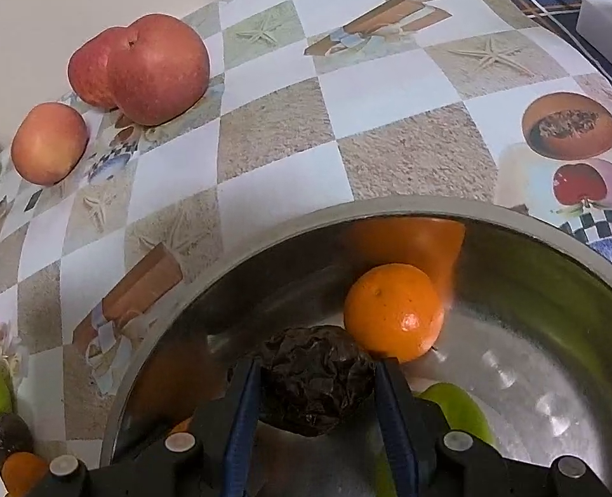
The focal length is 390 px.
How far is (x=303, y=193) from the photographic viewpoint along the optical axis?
0.181 m

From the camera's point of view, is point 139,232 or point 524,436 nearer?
point 524,436

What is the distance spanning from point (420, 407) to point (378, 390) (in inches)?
0.86

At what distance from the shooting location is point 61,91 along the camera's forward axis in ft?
1.219

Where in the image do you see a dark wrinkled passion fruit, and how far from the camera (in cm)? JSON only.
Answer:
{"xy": [315, 385], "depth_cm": 10.9}

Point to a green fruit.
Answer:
(455, 410)

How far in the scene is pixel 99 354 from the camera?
0.197 m

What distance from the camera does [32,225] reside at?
0.276m

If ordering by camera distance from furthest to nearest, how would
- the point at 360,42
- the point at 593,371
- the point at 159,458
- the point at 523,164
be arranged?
the point at 360,42 → the point at 523,164 → the point at 593,371 → the point at 159,458

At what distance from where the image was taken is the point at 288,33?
26.4 centimetres

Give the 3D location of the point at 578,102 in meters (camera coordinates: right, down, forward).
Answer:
(0.133, -0.074, 0.148)

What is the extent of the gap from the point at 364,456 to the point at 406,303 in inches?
2.49

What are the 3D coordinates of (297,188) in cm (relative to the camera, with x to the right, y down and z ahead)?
(-0.4, -2.9, 18.4)

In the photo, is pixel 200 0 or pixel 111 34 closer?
pixel 111 34

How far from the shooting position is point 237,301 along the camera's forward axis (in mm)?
154

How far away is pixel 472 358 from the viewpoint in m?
0.134

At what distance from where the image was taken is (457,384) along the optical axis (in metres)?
0.133

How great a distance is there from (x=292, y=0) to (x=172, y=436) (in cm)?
31.8

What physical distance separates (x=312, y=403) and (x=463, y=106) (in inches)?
5.89
